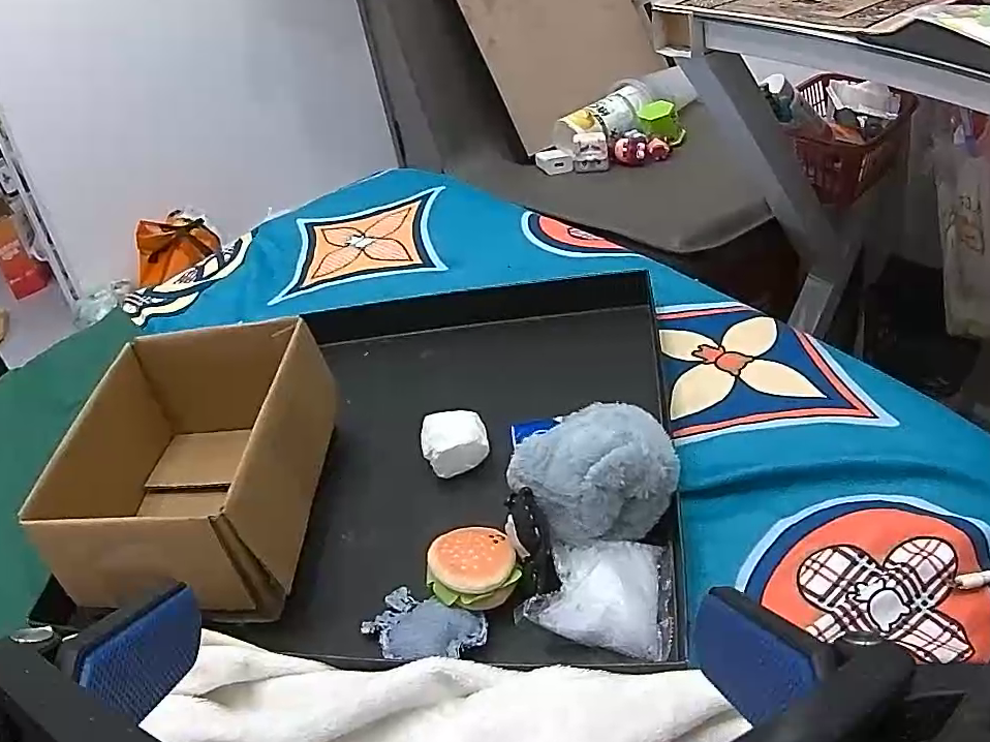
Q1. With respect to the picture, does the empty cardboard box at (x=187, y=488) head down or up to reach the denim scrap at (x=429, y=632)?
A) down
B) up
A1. A

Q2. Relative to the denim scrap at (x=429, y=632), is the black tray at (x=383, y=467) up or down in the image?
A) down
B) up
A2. B

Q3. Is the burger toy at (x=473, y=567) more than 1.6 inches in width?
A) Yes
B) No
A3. A

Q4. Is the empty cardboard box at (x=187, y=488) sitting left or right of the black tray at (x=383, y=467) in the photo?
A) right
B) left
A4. B

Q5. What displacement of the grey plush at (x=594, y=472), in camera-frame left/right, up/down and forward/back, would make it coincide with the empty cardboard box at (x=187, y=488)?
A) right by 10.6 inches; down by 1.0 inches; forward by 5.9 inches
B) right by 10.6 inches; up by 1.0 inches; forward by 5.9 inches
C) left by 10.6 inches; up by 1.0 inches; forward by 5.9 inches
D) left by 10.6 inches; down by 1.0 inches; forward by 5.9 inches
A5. D

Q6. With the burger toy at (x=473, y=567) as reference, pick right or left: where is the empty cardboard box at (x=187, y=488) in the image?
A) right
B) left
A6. B

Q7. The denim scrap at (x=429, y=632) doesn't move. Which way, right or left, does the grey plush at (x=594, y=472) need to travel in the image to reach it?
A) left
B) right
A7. A

